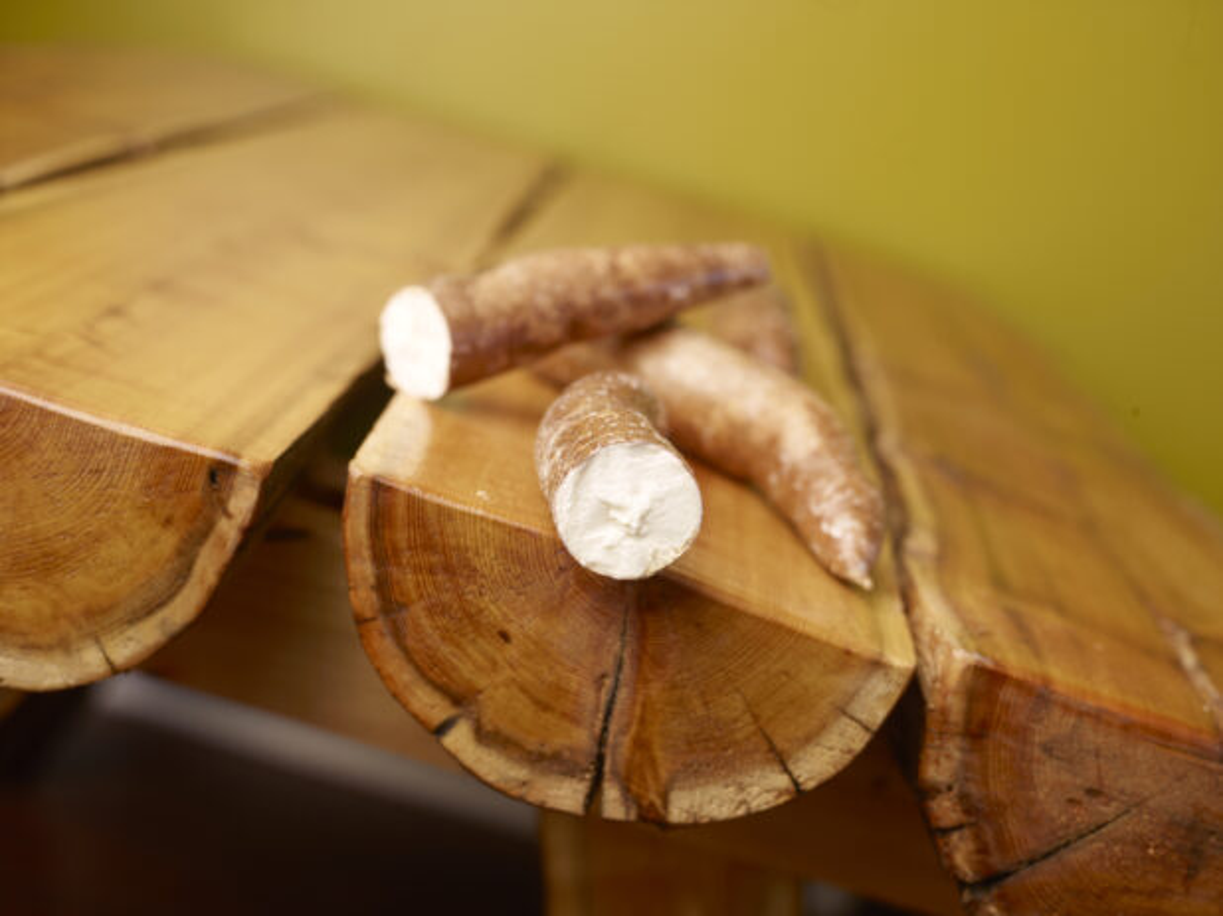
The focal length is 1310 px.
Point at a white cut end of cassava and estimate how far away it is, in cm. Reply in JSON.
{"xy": [628, 511], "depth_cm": 42.6}
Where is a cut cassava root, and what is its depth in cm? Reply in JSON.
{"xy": [551, 307], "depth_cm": 55.7}
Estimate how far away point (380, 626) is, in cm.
46.5
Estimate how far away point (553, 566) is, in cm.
45.8
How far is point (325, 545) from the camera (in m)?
0.565
